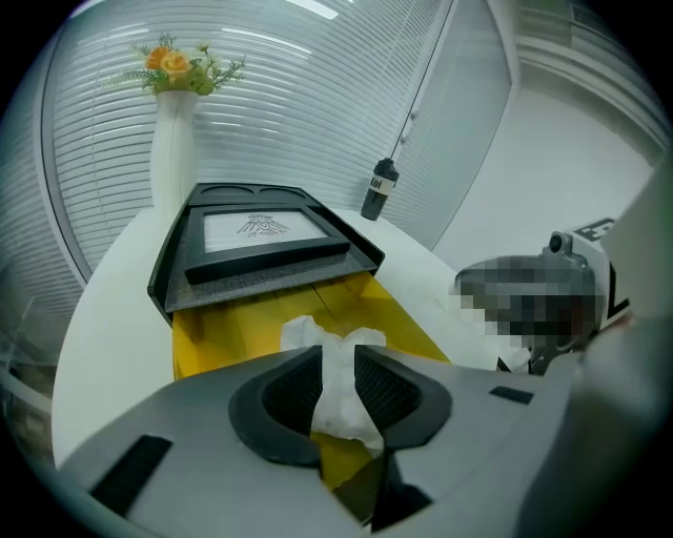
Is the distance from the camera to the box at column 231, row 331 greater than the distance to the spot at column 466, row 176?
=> No
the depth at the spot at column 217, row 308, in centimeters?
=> 13.2 cm
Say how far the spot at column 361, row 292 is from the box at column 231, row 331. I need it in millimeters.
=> 148 mm
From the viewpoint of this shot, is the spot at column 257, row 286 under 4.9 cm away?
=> No
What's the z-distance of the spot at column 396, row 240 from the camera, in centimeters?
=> 47.1 cm
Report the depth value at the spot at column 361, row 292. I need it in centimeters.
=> 19.7 cm
